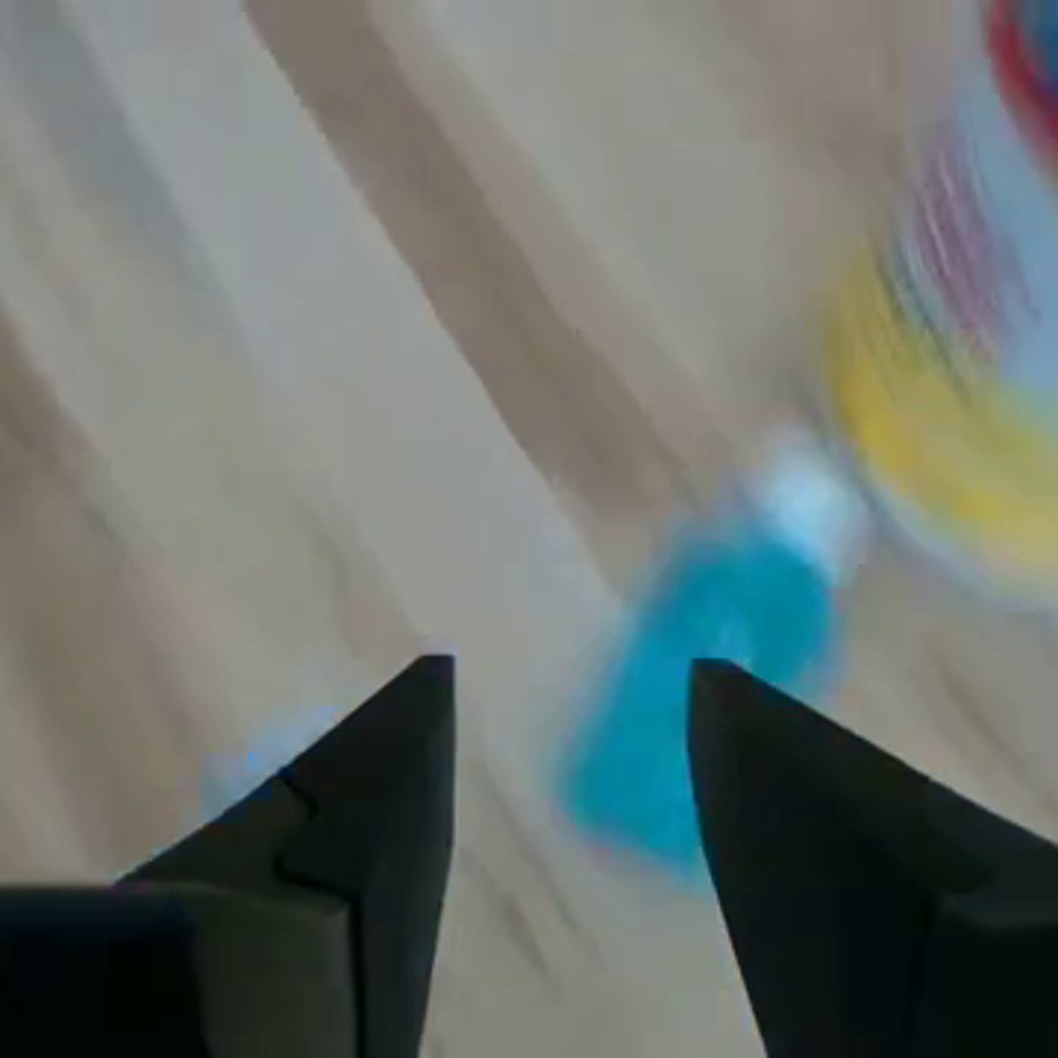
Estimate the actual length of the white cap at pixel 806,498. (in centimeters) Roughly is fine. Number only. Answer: 3
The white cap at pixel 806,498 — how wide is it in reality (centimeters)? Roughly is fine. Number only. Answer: 2
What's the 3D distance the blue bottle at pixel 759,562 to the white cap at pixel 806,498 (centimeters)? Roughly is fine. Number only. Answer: 2
